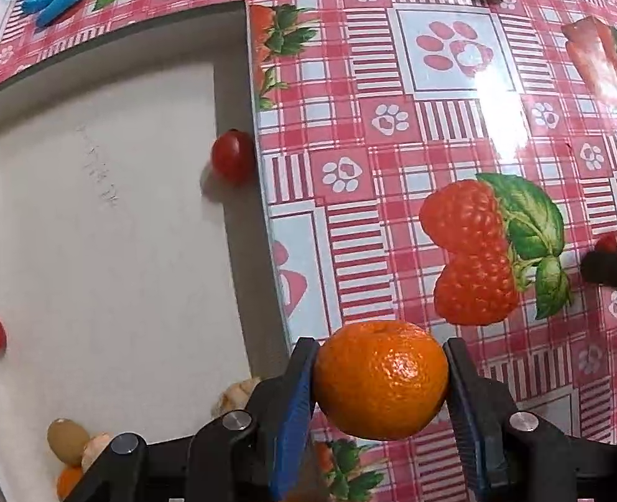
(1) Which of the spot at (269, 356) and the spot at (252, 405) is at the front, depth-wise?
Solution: the spot at (252, 405)
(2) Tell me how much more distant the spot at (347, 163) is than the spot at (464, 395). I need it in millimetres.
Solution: approx. 104 millimetres
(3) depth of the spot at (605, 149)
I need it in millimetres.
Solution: approx. 187 millimetres
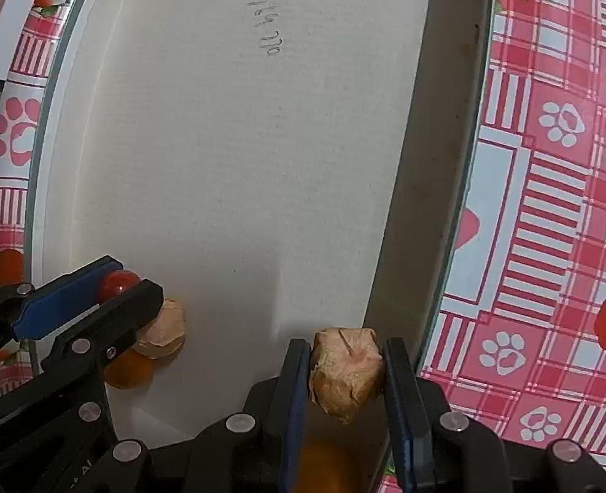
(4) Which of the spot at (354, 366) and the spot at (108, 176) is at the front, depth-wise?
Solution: the spot at (354, 366)
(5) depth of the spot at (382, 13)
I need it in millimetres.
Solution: approx. 133 millimetres
